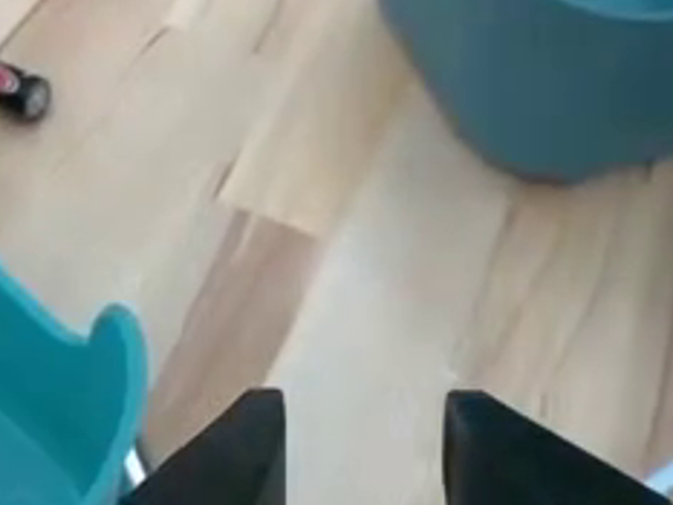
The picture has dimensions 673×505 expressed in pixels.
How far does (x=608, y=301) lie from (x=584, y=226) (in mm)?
27

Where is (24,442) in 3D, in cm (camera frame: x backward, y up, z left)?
(-22.7, -4.7, 7.8)

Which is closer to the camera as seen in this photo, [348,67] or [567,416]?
[567,416]

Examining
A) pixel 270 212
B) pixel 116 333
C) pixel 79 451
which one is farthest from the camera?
pixel 270 212

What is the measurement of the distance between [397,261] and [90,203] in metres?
0.09

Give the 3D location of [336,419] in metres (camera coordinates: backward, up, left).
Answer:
(-0.244, -0.044, 0.000)

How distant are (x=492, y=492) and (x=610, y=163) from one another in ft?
0.72

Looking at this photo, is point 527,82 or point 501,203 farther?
point 501,203

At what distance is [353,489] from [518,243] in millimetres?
93

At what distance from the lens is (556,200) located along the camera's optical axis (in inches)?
11.56

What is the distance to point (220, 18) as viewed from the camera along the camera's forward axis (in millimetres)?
328

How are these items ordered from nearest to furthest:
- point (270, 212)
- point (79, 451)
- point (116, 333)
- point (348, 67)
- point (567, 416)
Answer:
1. point (116, 333)
2. point (79, 451)
3. point (567, 416)
4. point (270, 212)
5. point (348, 67)

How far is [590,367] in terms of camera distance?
26.0 centimetres

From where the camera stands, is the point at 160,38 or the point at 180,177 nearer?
the point at 180,177

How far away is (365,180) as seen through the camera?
292 millimetres

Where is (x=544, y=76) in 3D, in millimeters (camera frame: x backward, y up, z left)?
(-251, 46, -54)

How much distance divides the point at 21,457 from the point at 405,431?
9.7 cm

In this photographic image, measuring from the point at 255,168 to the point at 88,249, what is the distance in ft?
0.19

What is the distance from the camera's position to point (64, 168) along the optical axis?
28.3cm

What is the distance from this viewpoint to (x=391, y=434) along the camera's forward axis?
0.797 ft

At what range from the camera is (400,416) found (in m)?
0.25

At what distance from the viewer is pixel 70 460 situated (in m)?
0.22

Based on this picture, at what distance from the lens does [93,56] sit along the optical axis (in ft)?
1.02
